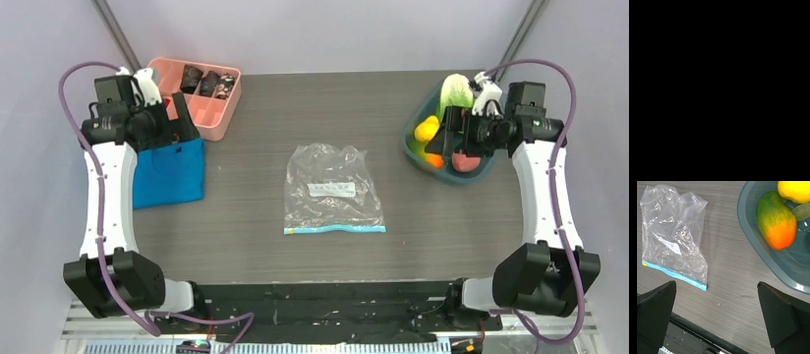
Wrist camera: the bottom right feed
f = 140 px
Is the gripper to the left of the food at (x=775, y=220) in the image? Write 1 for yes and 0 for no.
1

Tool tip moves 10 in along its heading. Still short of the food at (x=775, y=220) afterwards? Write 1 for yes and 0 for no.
0

